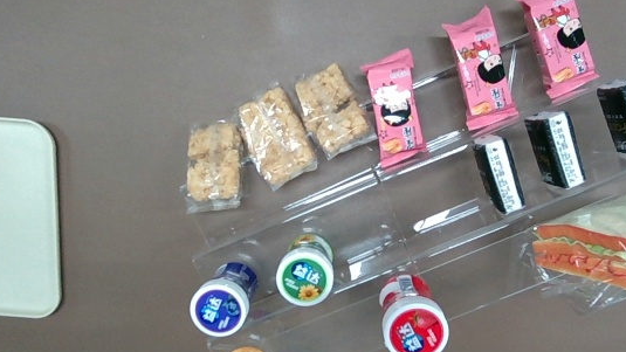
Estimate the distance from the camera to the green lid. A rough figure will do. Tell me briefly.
Roughly 17 inches from the viewpoint.
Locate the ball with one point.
I don't see any ball in this image.
